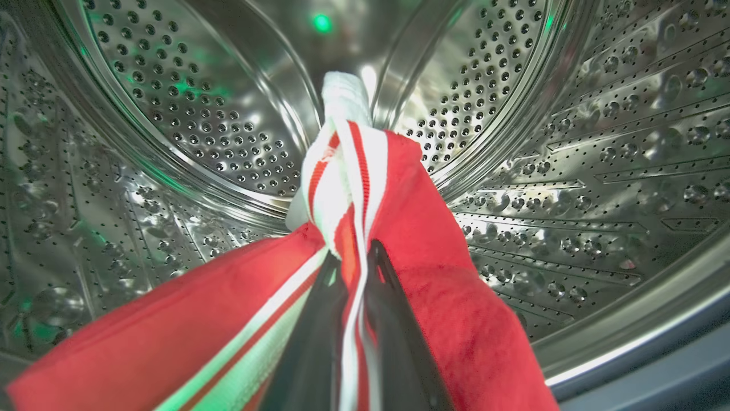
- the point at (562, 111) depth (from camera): 0.27 m
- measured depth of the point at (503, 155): 0.30 m
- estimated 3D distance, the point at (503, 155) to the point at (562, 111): 0.07 m
